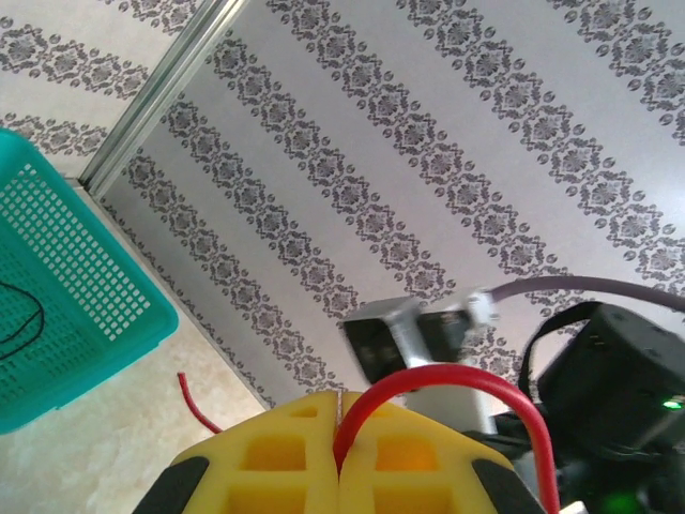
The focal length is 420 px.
Relative to the camera, the surface at column 238, row 280 is deeper than the surface at column 528, row 252 by 0.152 m.
The scene depth at the surface at column 206, row 310 is 0.795 m.
Of the surface at column 202, row 207 and the surface at column 470, row 38, the shallower in depth is the surface at column 470, row 38.
In camera coordinates, the surface at column 524, row 66 has a depth of 0.565 m.
The photo places the surface at column 566, row 24 at a depth of 0.541 m.
